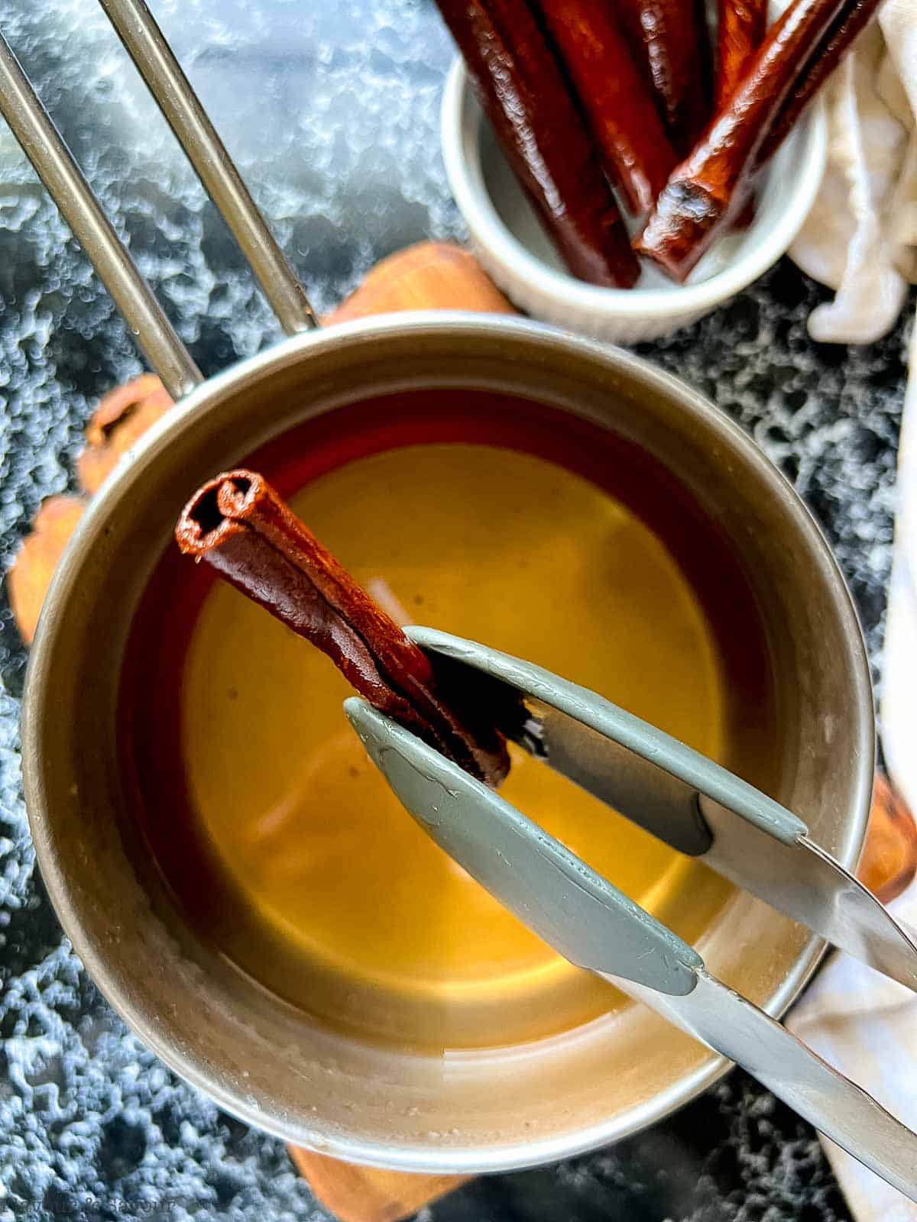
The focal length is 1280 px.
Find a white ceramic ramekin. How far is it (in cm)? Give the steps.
Pixel: (654, 291)
Edges: (464, 214), (786, 247)
Span in pixels = √((786 − 464)² + (247 − 214)²) = 324 px
Physical span ≈ 6.8 cm
Distance = focal length × physical span ÷ span in pixels = 1280 × 6.8 ÷ 324 = 26.9 cm
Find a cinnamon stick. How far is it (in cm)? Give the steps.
Pixel: (334, 615)
Edges: (199, 490), (505, 774)
Span in pixels = √((505 − 199)² + (774 − 490)²) = 417 px
Physical span ≈ 7.5 cm
Distance = focal length × physical span ÷ span in pixels = 1280 × 7.5 ÷ 417 = 23.0 cm
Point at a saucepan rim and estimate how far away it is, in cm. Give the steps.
Pixel: (46, 702)
Edges: (346, 1160), (474, 317)
Span in pixels = √((474 − 346)² + (1160 − 317)²) = 853 px
Physical span ≈ 16.1 cm
Distance = focal length × physical span ÷ span in pixels = 1280 × 16.1 ÷ 853 = 24.2 cm
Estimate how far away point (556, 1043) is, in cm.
28.4
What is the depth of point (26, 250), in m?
0.30
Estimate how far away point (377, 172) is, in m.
0.31
